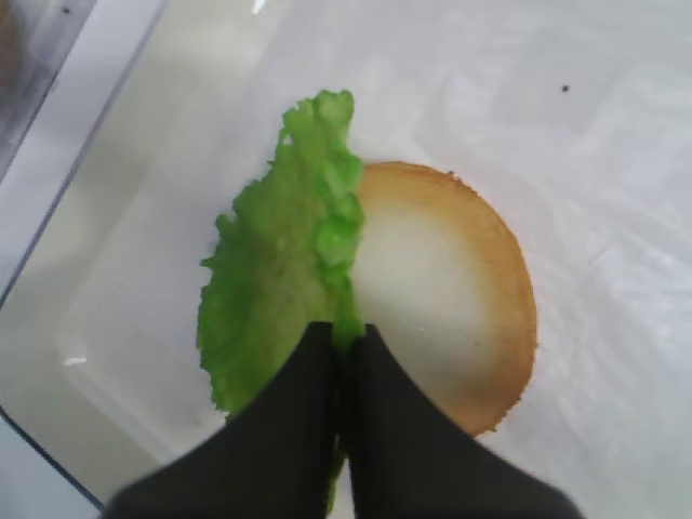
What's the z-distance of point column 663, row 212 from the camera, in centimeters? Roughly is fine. 16
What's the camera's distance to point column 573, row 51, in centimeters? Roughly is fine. 17
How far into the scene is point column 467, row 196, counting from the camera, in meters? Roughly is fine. 0.16
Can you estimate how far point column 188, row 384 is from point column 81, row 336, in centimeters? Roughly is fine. 5
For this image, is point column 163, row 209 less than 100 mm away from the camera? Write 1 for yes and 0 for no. 0
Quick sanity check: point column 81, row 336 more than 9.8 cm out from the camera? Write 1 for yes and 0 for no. 1
